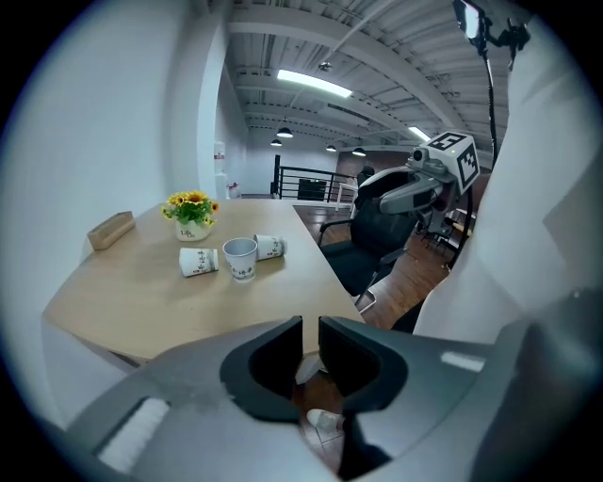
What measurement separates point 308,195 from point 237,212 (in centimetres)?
384.1

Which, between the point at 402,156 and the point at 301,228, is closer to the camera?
the point at 301,228

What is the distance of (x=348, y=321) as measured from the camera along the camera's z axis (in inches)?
3.64

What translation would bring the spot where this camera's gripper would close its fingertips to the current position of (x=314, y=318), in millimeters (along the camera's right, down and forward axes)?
(12, 95, 154)

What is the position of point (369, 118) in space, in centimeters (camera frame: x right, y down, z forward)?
(172.6, -334.8, 281.8)

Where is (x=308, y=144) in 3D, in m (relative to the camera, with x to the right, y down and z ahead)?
(0.159, -3.829, 4.771)

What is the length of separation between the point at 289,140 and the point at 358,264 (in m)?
5.484

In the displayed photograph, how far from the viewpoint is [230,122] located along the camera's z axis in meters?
2.417

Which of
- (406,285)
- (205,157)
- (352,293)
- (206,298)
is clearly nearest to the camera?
(206,298)

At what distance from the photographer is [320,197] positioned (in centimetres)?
437.0

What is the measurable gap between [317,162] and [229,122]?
3.594 meters

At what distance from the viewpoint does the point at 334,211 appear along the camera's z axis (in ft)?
12.548

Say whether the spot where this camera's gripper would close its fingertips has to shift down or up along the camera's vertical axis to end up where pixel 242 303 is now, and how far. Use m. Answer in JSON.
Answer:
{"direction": "down", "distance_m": 0.069}

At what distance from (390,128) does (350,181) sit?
211.9 cm

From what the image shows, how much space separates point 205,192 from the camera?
1.241 meters

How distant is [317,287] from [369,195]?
236 millimetres

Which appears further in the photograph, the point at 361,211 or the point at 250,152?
the point at 250,152

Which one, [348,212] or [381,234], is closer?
[381,234]

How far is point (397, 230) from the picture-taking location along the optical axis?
0.872 metres

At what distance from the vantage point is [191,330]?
192 millimetres

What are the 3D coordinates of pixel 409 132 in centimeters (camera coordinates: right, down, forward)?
(295.9, -317.6, 283.0)

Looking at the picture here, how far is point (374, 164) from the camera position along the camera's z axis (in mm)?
4461

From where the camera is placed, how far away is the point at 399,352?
1.82 inches

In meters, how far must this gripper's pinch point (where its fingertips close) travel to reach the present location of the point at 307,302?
0.200

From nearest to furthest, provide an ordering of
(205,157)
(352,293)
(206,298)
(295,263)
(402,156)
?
(206,298) → (295,263) → (352,293) → (205,157) → (402,156)

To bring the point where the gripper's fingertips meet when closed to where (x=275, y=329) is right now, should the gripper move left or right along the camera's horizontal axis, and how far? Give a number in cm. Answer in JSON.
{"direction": "left", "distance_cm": 2.6}

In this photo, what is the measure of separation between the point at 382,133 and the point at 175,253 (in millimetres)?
5592
